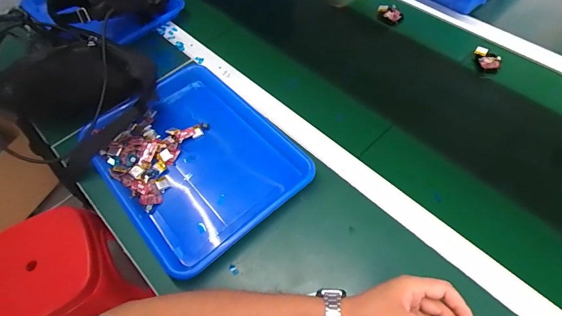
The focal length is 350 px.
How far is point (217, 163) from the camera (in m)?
0.546
